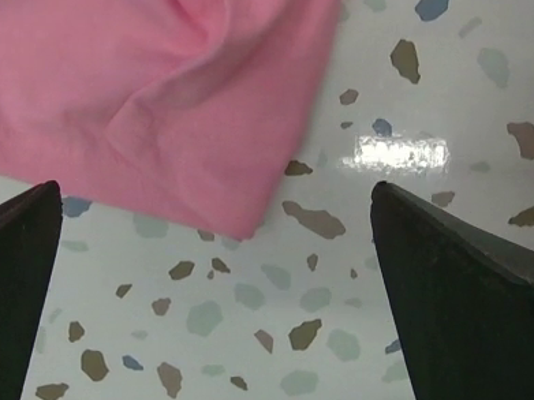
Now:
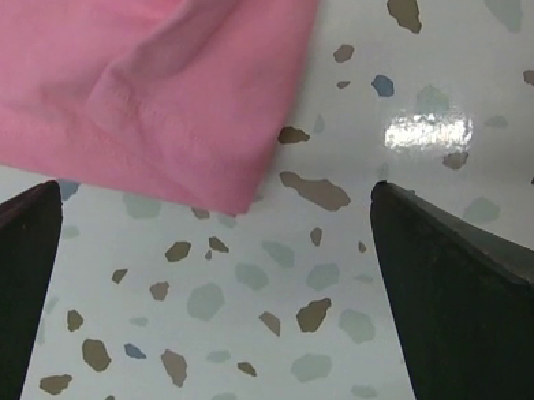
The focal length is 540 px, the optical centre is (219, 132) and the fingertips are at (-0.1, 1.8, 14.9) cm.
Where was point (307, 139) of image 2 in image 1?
[310, 173]
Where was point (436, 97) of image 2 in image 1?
[429, 141]
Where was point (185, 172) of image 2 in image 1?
[195, 197]
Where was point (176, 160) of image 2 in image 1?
[189, 185]
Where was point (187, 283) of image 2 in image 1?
[188, 300]
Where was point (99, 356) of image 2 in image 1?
[97, 367]
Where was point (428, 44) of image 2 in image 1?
[424, 93]
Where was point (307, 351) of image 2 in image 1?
[297, 368]
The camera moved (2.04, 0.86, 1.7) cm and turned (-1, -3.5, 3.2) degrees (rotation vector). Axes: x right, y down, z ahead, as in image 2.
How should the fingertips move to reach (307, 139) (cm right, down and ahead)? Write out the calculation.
Match in image 1: (310, 173)
Lens distortion: small
Corrected for the turn = (310, 173) rotated by (1, 3.5, -3.2) degrees = (346, 158)
Shift in x = 346 − 307 = 39 px
Pixels from centre = 346 − 219 = 127 px
Depth = (focal length × move right − pixels from centre × move ahead) / shift = (540 × 2.04 − 127 × 1.7) / 39 = (1101.6 − 215.9) / 39 = 885.7 / 39 = 22.7 cm
Right of the camera = (x − centre x) × depth / focal length = (307 − 219) × 22.7 / 540 = 3.7 cm
Down from the camera = (y − centre y) × depth / focal length = (139 − 132) × 22.7 / 540 = 0.3 cm
From the fingertips = (right, down, depth) − fingertips = (3.7, 0.3, 22.7) − (-0.1, 1.8, 14.9) = (3.8, -1.5, 7.8) cm
Between the fingers? no
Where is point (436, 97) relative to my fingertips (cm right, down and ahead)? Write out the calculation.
Match in image 1: (429, 141)
Lens distortion: small
Corrected for the turn = (429, 141) rotated by (1, 3.5, -3.2) degrees = (468, 119)
Shift in x = 468 − 436 = 32 px
Pixels from centre = 468 − 219 = 249 px
Depth = (focal length × move right − pixels from centre × move ahead) / shift = (540 × 2.04 − 249 × 1.7) / 32 = (1101.6 − 423.3) / 32 = 678.3 / 32 = 21.2 cm
Right of the camera = (x − centre x) × depth / focal length = (436 − 219) × 21.2 / 540 = 8.5 cm
Down from the camera = (y − centre y) × depth / focal length = (97 − 132) × 21.2 / 540 = -1.4 cm
From the fingertips = (right, down, depth) − fingertips = (8.5, -1.4, 21.2) − (-0.1, 1.8, 14.9) = (8.6, -3.2, 6.3) cm
Between the fingers? no
